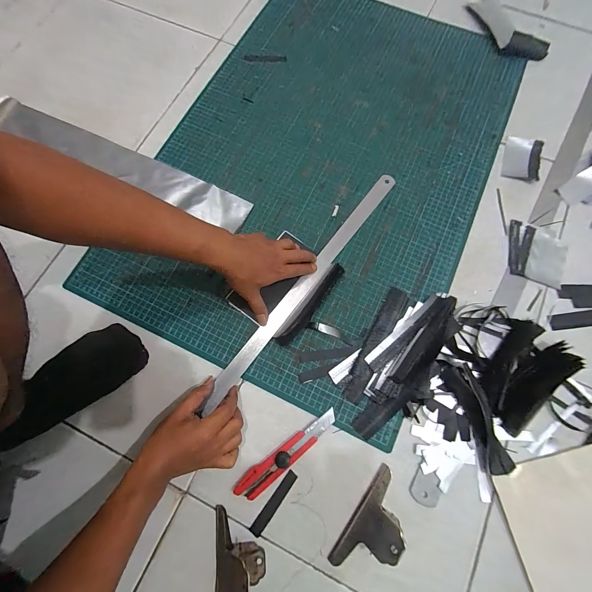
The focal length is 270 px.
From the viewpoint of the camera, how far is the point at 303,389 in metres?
0.427

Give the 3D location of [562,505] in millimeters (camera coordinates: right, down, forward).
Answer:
(373, 293, 381)

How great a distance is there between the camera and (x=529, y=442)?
1.338ft

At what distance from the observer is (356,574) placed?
0.367m

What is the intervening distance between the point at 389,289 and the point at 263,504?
1.244 ft

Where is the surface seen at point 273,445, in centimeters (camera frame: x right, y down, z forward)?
(-3.4, 22.4, 40.7)

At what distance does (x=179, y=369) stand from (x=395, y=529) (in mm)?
376

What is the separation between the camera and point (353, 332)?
45.0cm

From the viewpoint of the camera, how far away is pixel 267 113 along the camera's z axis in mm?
574

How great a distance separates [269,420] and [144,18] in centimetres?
93.3

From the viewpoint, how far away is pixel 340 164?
0.539 meters

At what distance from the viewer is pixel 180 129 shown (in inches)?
22.19

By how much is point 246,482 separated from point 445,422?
307mm

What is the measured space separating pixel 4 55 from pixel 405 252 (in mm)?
1026

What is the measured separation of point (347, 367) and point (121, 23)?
3.067ft

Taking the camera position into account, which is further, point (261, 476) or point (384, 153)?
point (384, 153)

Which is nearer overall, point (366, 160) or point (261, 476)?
point (261, 476)

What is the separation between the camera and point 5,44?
2.161 ft

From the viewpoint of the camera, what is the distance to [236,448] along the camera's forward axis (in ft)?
1.290

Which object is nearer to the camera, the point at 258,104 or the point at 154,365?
the point at 154,365

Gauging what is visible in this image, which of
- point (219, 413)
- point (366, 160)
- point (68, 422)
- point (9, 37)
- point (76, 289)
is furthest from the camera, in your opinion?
point (9, 37)

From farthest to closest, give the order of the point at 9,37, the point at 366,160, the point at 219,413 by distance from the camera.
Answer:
the point at 9,37 > the point at 366,160 > the point at 219,413

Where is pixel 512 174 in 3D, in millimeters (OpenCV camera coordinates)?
(416, -235, 526)
